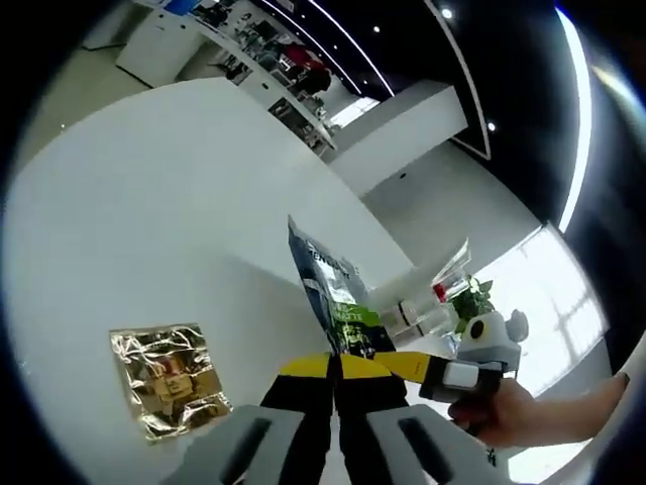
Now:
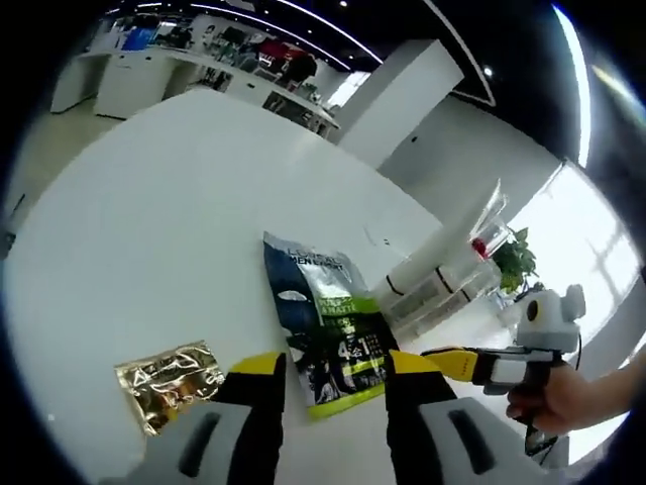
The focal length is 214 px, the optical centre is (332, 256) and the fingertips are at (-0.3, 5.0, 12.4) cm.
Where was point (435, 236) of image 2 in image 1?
[403, 274]
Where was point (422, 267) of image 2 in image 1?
[386, 298]
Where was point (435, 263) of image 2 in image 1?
[398, 297]
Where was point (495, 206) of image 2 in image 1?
[460, 260]
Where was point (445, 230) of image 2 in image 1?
[414, 270]
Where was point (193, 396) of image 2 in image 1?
[180, 372]
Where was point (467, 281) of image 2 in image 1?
[423, 318]
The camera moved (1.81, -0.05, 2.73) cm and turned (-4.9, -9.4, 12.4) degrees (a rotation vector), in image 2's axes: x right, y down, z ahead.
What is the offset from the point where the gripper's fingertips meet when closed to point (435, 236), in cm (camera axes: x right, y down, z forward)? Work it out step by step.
In image 1: (403, 274)
Lens distortion: too large to triangulate
Depth by eye ≈ 17.9 cm
Right of the camera ≈ 9.4 cm
Down from the camera ≈ -1.8 cm
Offset = (right, down, depth) - fingertips = (9.4, -1.8, 17.9) - (-0.3, 5.0, 12.4) = (9.7, -6.8, 5.5) cm
Between the fingers? no
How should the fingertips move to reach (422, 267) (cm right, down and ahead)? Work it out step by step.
In image 1: (386, 298)
Lens distortion: too large to triangulate
Depth by eye ≈ 18.3 cm
Right of the camera ≈ 8.2 cm
Down from the camera ≈ 1.0 cm
Offset = (right, down, depth) - fingertips = (8.2, 1.0, 18.3) - (-0.3, 5.0, 12.4) = (8.5, -4.0, 5.9) cm
Between the fingers? no
